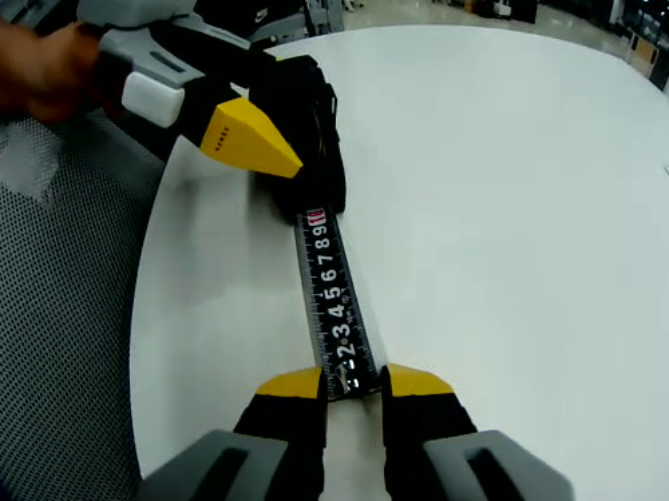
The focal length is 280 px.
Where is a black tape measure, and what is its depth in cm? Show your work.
Location: (335, 318)
Edges: (307, 310), (355, 297)
Size in pixels = √((355 - 307)² + (310 - 297)²) = 50 px
Physical size ≈ 2.4 cm
Depth = focal length · physical size / size in pixels = 280 · 2.4 / 50 = 13.4 cm
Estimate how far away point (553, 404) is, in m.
0.101
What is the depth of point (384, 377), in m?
0.102
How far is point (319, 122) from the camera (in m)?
0.134
